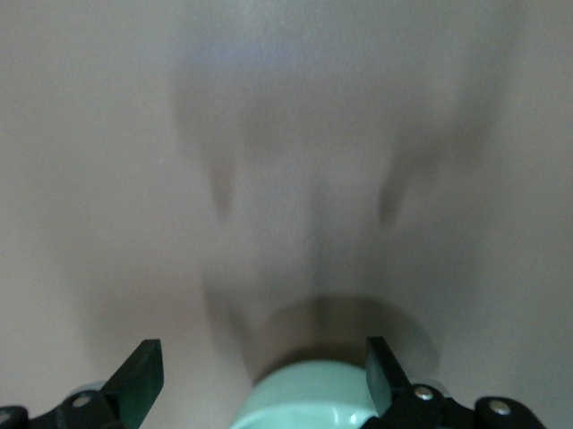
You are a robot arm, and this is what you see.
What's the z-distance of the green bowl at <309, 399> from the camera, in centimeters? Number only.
17.6
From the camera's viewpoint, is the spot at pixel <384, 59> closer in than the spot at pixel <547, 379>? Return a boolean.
True
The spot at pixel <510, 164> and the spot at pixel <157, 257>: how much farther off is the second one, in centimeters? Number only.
4.1
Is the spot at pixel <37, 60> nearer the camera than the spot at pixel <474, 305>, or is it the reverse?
spot at pixel <37, 60>
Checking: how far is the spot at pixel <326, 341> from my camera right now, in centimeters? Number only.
22.6
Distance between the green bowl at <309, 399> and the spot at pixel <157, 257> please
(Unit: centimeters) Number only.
12.0
